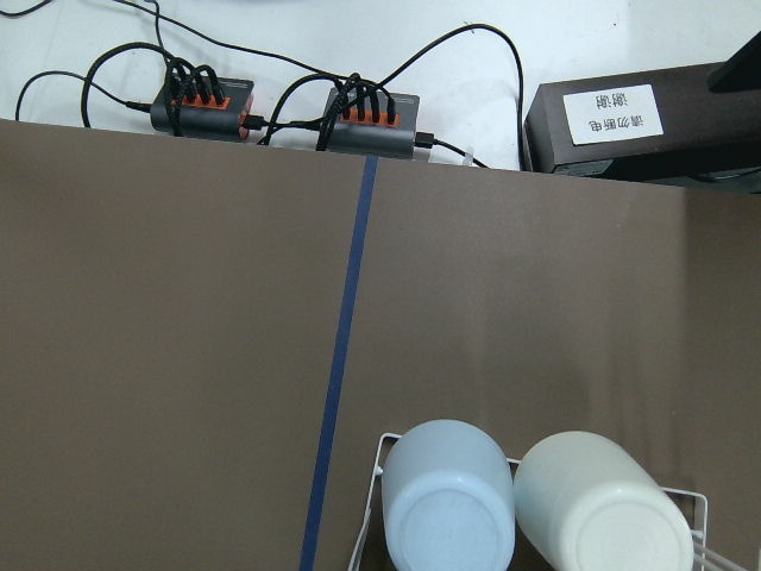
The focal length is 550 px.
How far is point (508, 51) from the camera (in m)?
0.585
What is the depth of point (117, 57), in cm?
60.9
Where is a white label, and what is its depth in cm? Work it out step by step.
Location: (622, 113)
Endpoints: (568, 120), (657, 109)
Apparent span = sqrt((657 - 568)**2 + (120 - 109)**2) = 90 px
Actual span ~ 8.0 cm
Distance = focal length * actual span / apparent span = 550 * 8.0 / 90 = 48.9 cm
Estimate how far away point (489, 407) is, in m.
0.407
